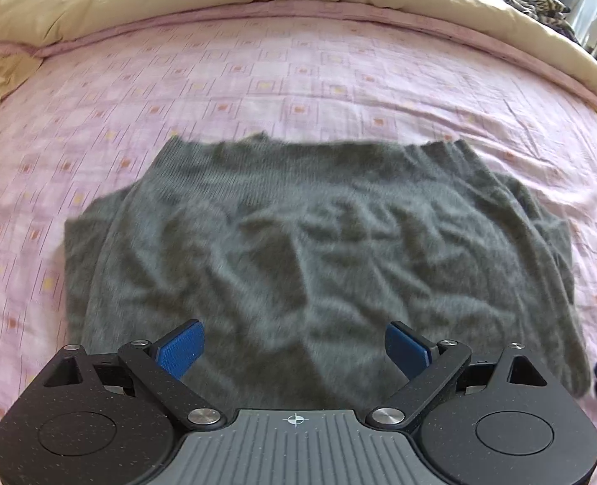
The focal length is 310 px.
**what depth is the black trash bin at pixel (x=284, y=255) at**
The camera can't see the black trash bin from here.

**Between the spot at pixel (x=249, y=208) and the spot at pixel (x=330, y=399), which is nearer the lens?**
The spot at pixel (x=330, y=399).

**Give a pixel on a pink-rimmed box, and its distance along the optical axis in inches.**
I can't answer that: there isn't a pink-rimmed box in the photo.

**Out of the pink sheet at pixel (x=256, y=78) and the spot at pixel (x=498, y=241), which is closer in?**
The spot at pixel (x=498, y=241).

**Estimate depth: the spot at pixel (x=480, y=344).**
About 7.3 in.

